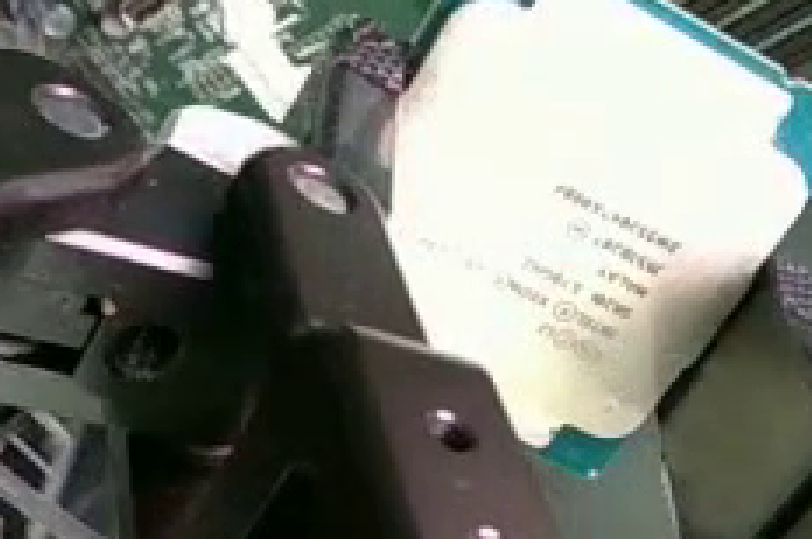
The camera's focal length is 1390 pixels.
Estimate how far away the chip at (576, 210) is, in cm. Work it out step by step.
Physical size: about 4.2 cm
Edge pixels: (396, 104), (737, 304)
Size in the image = sqrt((737 - 396)^2 + (304 - 104)^2) = 395 px
Distance = focal length * physical size / size in the image = 1390 * 4.2 / 395 = 14.8 cm
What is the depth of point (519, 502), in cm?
8.7
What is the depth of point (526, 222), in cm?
14.4
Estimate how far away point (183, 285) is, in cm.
10.9
